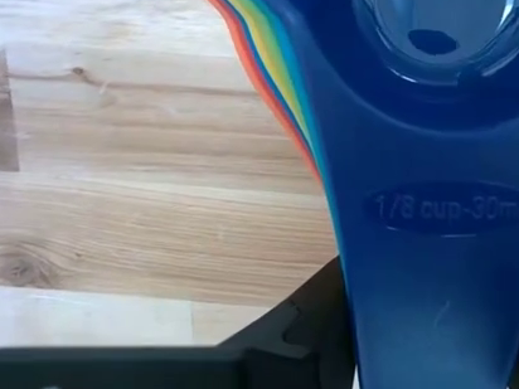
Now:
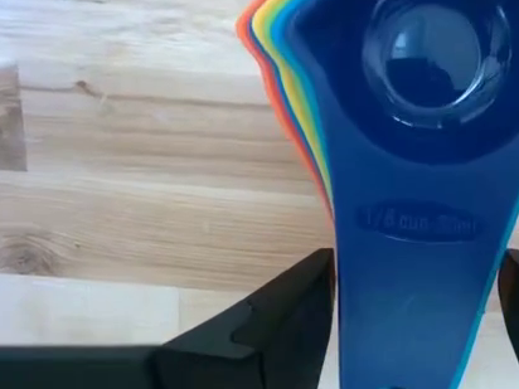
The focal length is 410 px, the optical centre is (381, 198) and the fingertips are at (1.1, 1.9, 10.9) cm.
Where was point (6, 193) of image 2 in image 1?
out of view
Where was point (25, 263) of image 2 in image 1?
[21, 274]
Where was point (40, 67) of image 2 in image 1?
[31, 52]
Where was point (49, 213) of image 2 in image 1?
[46, 218]
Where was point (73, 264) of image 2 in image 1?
[74, 276]
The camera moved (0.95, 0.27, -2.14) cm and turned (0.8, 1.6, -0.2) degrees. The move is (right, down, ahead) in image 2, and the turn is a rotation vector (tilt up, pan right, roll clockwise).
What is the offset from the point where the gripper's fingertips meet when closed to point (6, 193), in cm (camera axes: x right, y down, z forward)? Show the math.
In image 1: out of view, so can't triangulate
Estimated depth ≈ 16.0 cm
Right of the camera ≈ -14.8 cm
Down from the camera ≈ -0.2 cm
From the fingertips = (right, down, depth) - fingertips = (-14.8, -0.2, 16.0) - (1.1, 1.9, 10.9) = (-15.9, -2.1, 5.1) cm
Between the fingers? no
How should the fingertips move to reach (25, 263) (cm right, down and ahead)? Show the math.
In image 1: (21, 274)
Lens distortion: small
Corrected for the turn = (21, 274) rotated by (-0.8, -1.6, 0.2) degrees = (-1, 281)
Shift in x = -1 - 25 = -26 px
Pixels from centre = -1 - 381 = -382 px
Depth = (focal length * move right - pixels from centre * move ahead) / shift = (410 * 0.95 - (-382) * (-2.14)) / (-26) = (389.5 - 817.48) / (-26) = -427.98 / (-26) = 16.5 cm
Right of the camera ≈ -14.5 cm
Down from the camera ≈ 2.6 cm
From the fingertips = (right, down, depth) - fingertips = (-14.5, 2.6, 16.5) - (1.1, 1.9, 10.9) = (-15.6, 0.7, 5.6) cm
Between the fingers? no
